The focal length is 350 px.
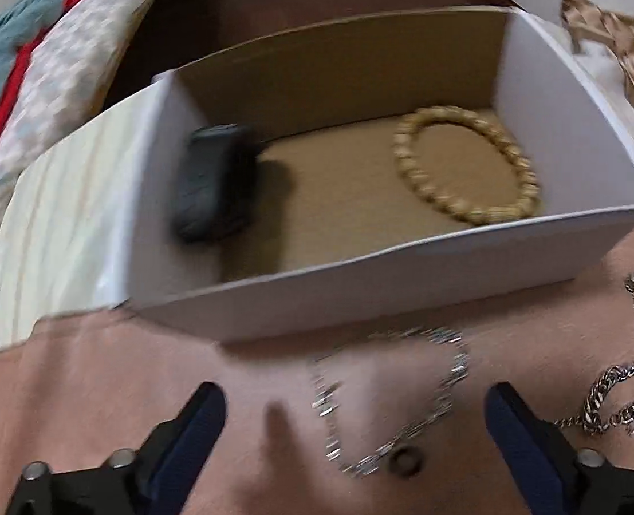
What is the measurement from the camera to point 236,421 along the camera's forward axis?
0.474 ft

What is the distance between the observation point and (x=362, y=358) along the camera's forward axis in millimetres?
144

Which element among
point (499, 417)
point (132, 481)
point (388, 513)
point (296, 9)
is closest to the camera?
point (132, 481)

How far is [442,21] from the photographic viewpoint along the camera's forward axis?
133 mm

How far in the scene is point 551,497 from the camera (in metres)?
0.052

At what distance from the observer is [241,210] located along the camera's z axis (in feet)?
0.546

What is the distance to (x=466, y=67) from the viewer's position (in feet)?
0.517

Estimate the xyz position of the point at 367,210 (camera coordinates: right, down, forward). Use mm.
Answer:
(25, -23, 170)

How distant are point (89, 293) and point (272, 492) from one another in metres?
0.160

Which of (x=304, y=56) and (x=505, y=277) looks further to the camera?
(x=304, y=56)

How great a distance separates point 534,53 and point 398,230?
0.110m

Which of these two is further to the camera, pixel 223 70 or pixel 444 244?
pixel 223 70

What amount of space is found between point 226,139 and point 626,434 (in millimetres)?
228

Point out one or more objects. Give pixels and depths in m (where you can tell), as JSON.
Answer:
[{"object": "open white cardboard box", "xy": [352, 270], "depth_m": 0.091}, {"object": "wooden bead bracelet", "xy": [467, 167]}, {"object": "black bracelet", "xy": [215, 190]}, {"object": "thin silver chain", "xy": [392, 396]}]

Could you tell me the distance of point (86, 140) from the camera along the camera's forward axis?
0.269m

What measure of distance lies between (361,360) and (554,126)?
13.6cm

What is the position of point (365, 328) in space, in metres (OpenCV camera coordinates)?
(0.021, 0.031, 0.149)

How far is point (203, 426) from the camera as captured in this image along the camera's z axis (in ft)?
0.305
